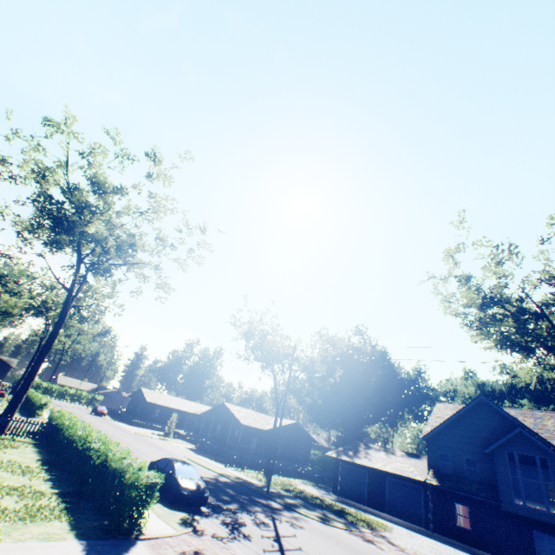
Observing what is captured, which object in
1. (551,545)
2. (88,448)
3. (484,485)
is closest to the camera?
(88,448)

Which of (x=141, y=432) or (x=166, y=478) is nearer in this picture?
(x=166, y=478)

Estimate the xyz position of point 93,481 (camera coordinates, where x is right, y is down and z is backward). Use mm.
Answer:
(-8057, 8929, -12133)

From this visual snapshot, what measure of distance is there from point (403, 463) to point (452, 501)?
17.1 ft

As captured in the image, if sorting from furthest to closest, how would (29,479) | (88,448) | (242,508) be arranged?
(242,508)
(88,448)
(29,479)

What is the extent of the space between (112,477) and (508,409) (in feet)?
112

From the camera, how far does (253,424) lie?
128ft

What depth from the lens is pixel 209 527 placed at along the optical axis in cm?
1212

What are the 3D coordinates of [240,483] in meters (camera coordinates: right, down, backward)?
(-3.05, 17.05, -22.97)

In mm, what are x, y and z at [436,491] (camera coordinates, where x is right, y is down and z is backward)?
(14076, 18909, -24547)

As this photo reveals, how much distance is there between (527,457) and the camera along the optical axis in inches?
1108

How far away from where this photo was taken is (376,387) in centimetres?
5844

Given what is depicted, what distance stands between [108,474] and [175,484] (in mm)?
3878

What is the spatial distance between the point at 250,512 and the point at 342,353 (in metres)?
48.4

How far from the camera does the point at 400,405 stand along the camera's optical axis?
187 ft

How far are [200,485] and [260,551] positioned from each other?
16.3 ft

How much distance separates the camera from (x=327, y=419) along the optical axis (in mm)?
54719

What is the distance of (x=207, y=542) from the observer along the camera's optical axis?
10.6 metres

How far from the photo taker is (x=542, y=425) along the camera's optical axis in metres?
24.3

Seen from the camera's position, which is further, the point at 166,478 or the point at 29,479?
the point at 166,478

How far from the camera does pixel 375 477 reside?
2833cm

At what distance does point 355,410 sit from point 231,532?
50.6 metres

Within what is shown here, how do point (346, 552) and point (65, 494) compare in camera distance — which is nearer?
point (65, 494)
